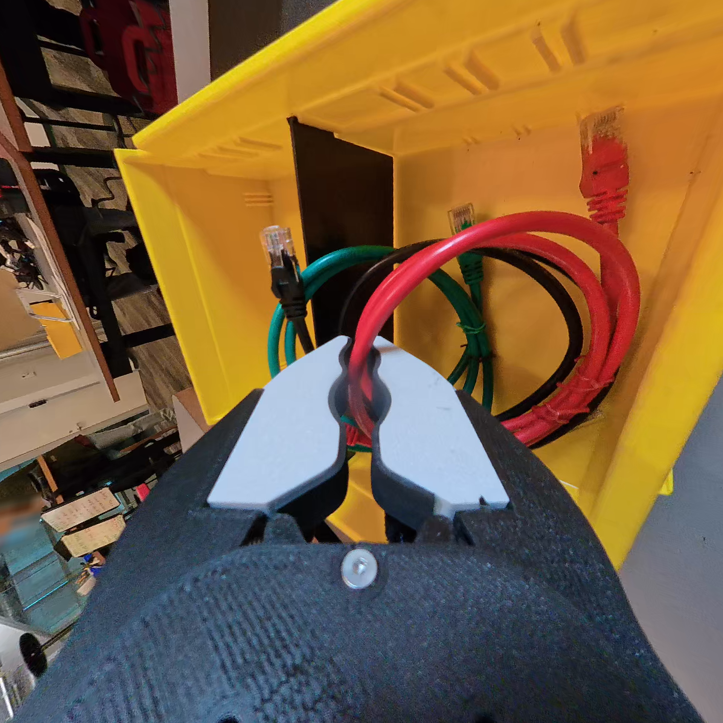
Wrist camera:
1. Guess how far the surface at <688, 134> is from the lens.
Its depth is about 10.8 centimetres.
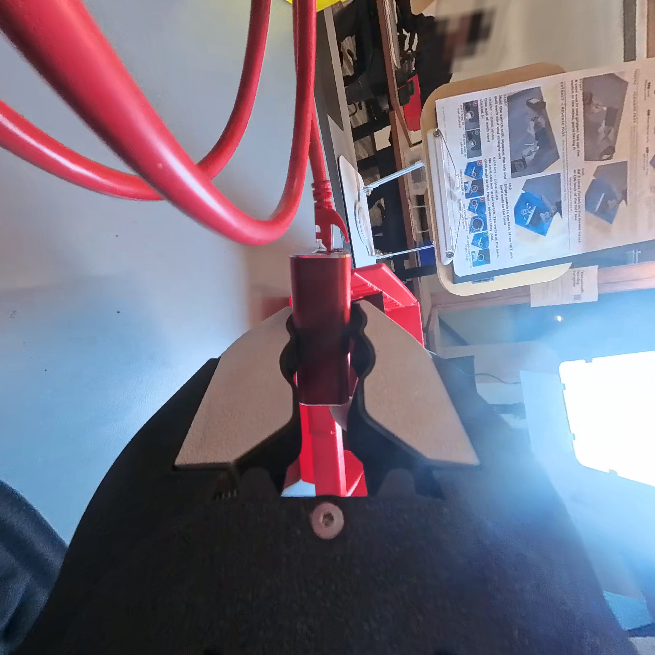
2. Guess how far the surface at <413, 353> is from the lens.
Its depth is about 9.6 centimetres.
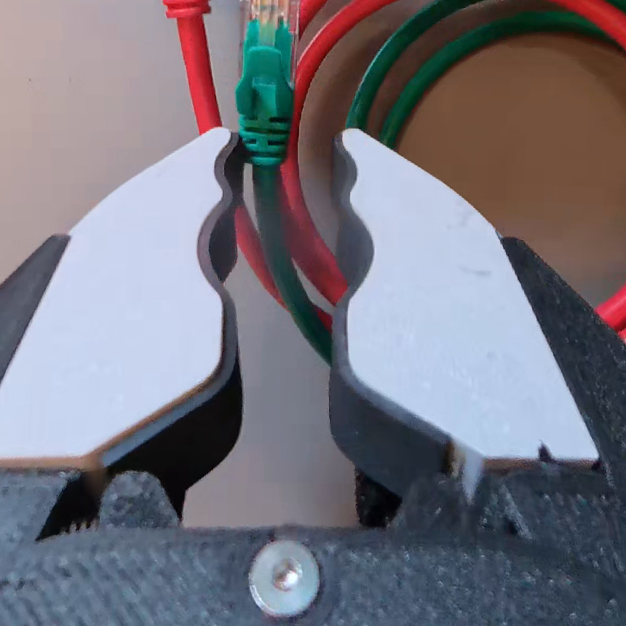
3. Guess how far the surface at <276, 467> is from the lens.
Its depth is about 20.1 centimetres.
